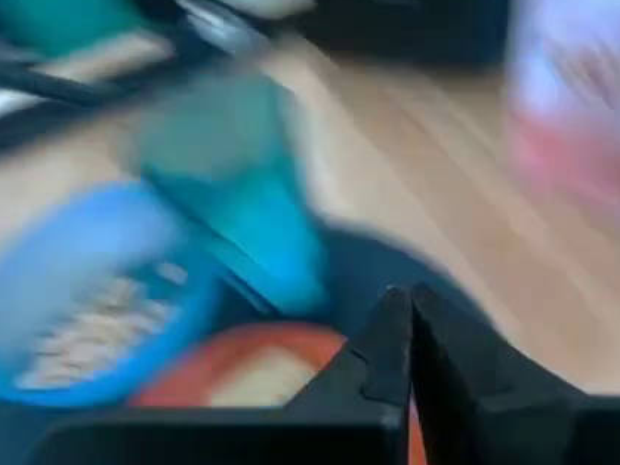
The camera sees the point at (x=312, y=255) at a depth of 305 mm.
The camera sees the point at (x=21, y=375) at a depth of 327 mm.
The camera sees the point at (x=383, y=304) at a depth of 93 mm.
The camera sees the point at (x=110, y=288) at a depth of 381 mm.
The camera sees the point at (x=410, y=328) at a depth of 81 mm.
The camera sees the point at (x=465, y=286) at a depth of 313 mm.
